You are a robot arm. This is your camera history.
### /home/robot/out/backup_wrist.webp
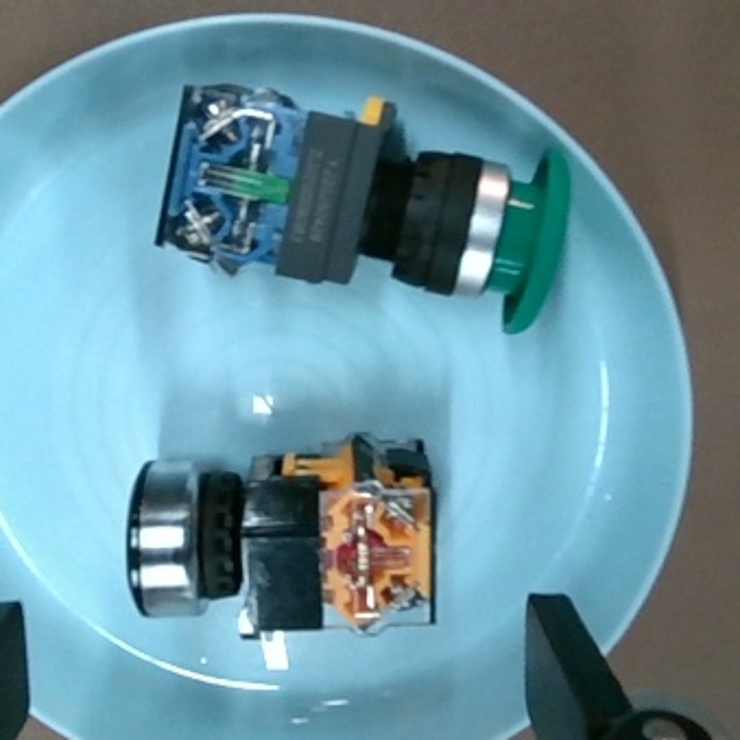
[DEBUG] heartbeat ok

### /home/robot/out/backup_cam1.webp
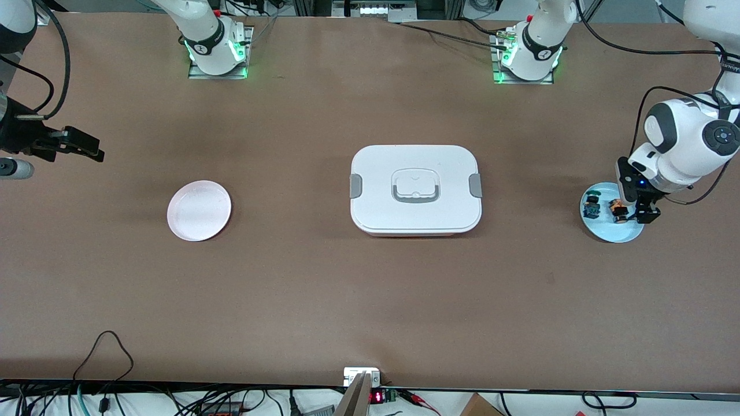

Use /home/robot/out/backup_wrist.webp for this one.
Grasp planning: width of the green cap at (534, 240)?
12 millimeters.
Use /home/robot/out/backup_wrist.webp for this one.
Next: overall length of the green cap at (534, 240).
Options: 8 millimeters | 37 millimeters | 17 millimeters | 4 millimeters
37 millimeters
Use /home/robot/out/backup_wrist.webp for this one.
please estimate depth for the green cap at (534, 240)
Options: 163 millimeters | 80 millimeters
163 millimeters
